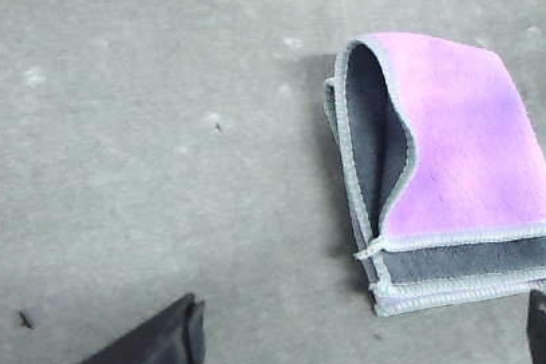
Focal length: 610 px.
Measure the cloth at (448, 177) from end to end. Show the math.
True size: about 13.8 cm
Edge pixels: (418, 35), (474, 300)
Size in pixels = sqrt((474 - 418)^2 + (300 - 35)^2) = 271 px
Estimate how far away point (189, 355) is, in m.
0.113
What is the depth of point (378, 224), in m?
0.280
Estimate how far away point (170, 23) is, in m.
0.308
